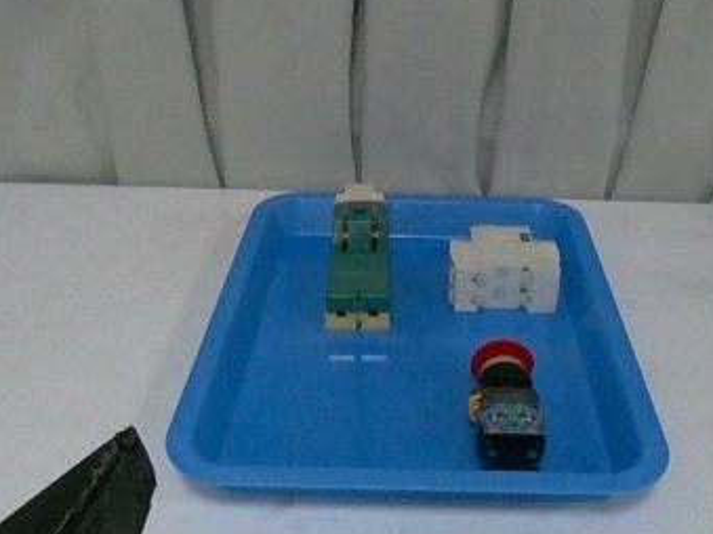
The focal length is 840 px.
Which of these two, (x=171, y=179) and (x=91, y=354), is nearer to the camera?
(x=91, y=354)

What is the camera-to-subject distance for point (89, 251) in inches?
27.01

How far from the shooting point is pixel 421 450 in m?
0.477

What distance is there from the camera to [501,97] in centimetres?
69.8

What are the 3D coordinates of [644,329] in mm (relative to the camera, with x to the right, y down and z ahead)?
(204, 44, 584)

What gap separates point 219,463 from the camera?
0.434 m

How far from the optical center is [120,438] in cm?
9.8

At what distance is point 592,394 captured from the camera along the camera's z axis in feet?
1.681

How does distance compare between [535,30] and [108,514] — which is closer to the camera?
[108,514]

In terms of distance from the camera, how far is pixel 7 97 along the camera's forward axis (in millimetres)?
732

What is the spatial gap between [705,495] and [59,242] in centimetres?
51.9

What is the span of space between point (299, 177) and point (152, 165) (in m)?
0.131

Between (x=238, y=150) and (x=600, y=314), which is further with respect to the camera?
(x=238, y=150)

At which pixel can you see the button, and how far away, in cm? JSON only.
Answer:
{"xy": [510, 402], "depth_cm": 45.5}

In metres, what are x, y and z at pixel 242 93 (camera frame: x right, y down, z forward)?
(-0.094, -0.144, 0.705)

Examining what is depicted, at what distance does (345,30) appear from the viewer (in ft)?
2.185

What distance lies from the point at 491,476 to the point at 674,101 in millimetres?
408

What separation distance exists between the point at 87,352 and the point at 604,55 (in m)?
0.451
